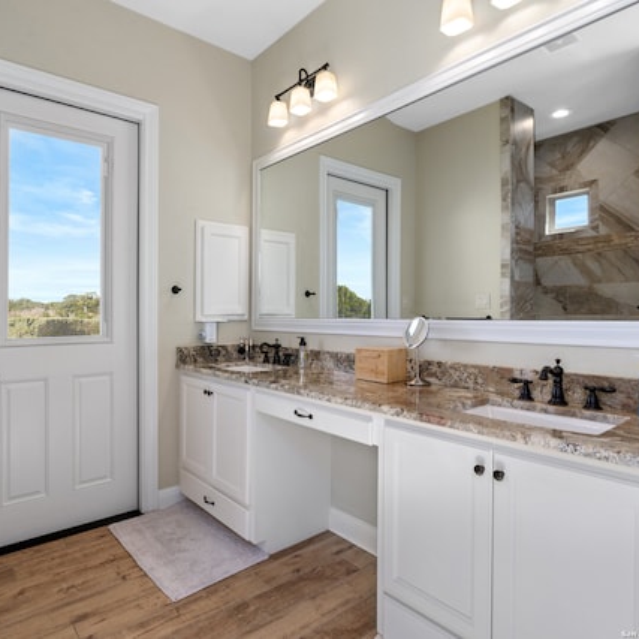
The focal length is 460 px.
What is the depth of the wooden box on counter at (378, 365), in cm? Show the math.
Edge pixels: (354, 365), (408, 365)
Physical size ≈ 23.6 cm
Size in the image = 408 - 354 = 54 px
Distance from the camera = focal length * physical size / size in the image = 460 * 23.6 / 54 = 201.0 cm
